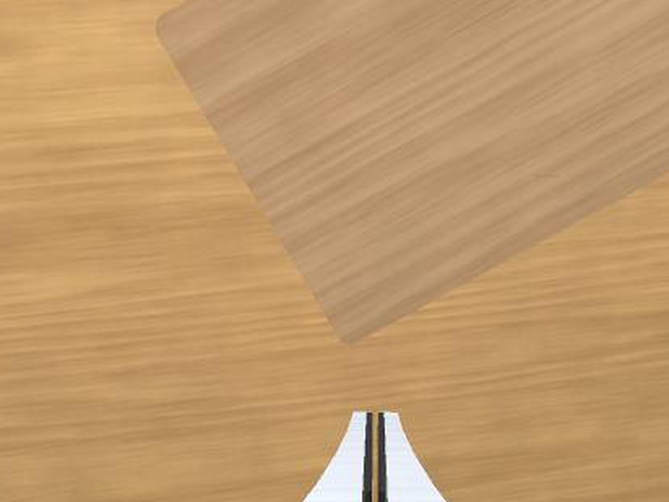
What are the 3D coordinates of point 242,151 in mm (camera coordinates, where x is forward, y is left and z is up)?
(267, 50, 55)

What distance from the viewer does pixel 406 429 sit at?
298 millimetres

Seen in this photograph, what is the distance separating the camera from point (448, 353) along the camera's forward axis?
0.948ft

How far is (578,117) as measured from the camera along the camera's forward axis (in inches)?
10.39

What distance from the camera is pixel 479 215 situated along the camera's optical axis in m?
0.274

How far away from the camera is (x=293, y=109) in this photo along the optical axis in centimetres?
26.4

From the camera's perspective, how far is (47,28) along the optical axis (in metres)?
0.257

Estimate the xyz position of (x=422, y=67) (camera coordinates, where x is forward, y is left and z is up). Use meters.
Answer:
(0.260, -0.052, 0.103)

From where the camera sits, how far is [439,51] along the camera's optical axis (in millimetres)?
258

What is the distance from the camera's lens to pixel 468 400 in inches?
11.61

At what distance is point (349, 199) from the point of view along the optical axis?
27.2 centimetres
